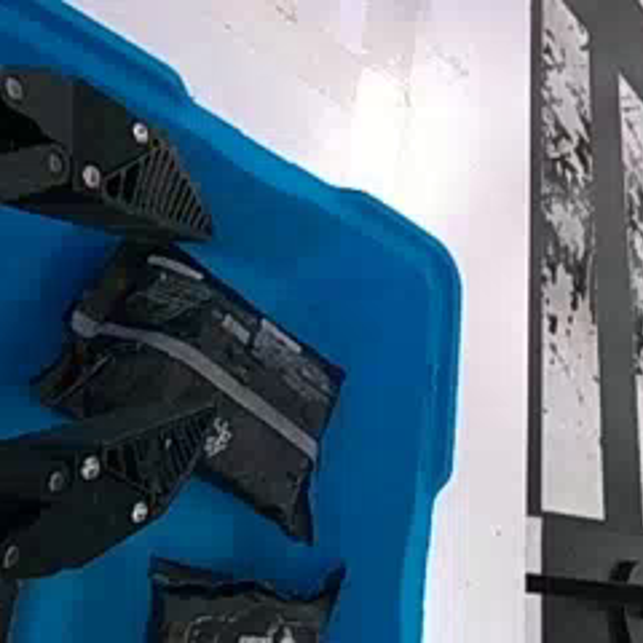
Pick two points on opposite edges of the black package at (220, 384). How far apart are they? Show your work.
Actual span ≈ 11.6 cm
Opposite edges: (75, 306), (320, 439)
Span in pixels = √((320 − 75)² + (439 − 306)²) = 279 px
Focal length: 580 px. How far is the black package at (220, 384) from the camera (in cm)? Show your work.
Depth = focal length × actual span / span in pixels = 580 × 11.6 / 279 = 24.1 cm
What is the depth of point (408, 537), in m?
0.26
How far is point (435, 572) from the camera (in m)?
0.35
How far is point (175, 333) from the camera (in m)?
0.23
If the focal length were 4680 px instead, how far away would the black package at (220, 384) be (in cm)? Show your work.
Depth = focal length × actual span / span in pixels = 4680 × 11.6 / 279 = 194.6 cm
